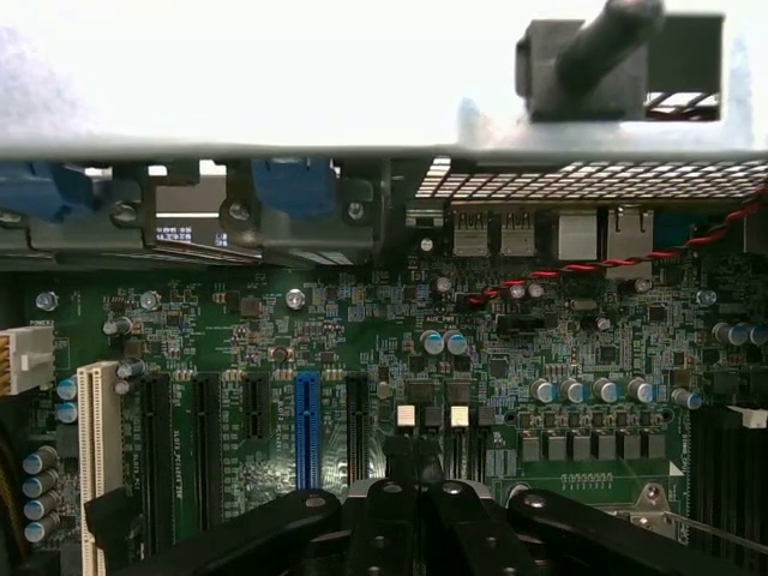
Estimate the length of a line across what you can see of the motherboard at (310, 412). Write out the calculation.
True span ≈ 29.7 cm
Edge pixels: (33, 426), (747, 391)
Apparent span = sqrt((747 - 33)^2 + (426 - 391)^2) = 715 px
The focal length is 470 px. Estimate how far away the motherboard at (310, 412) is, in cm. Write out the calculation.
Distance = focal length * true span / apparent span = 470 * 29.7 / 715 = 19.5 cm
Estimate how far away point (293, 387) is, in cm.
19.3
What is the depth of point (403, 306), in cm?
19.4
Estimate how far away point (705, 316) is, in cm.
19.7
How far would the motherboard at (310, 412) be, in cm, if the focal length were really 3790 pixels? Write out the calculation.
Distance = focal length * true span / apparent span = 3790 * 29.7 / 715 = 157.4 cm
